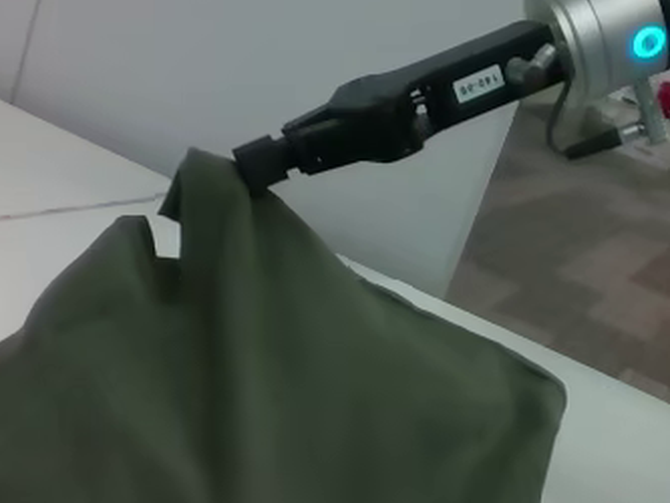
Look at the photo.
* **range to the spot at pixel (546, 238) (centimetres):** 487.8
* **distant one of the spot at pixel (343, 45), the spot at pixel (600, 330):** spot at pixel (600, 330)
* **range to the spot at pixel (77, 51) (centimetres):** 98.8
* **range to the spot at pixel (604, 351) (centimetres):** 360.5
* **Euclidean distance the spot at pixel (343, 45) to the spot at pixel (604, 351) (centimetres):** 284.7
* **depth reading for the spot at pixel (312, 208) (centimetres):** 93.5
